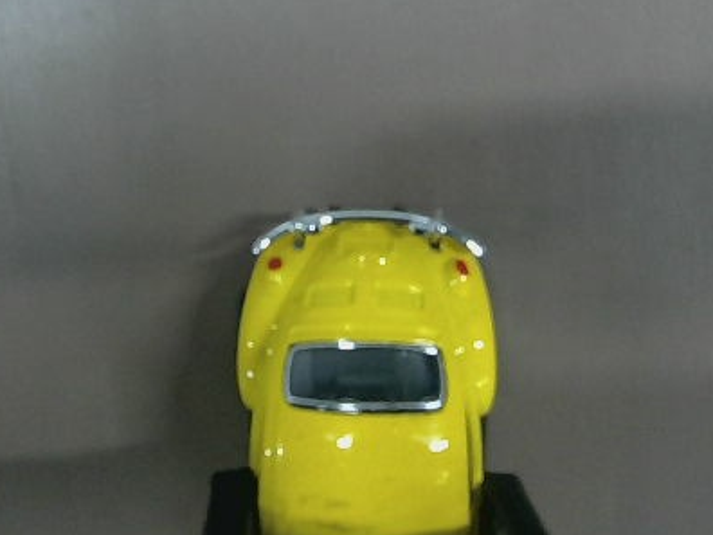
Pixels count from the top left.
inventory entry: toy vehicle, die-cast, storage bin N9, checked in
Q1. camera to the surface at (314,110) distance pls
Use cm. Number only.
A1. 15.8

Q2. I want to know how far the surface at (517,287) is from the car near (368,420). Use cm. Number only.
A2. 5.0

Q3. Which of the surface at (708,498) and the surface at (370,371) is at the greater distance from the camera?
A3. surface at (708,498)

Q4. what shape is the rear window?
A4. rectangle with rounded corners

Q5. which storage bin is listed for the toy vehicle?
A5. bin N9

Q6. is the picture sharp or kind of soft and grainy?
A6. kind of soft and grainy

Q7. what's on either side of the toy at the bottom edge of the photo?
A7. dark gripper fingers

Q8. What distance is the car near (368,420) from the camera at? Use cm. Number only.
A8. 13.3

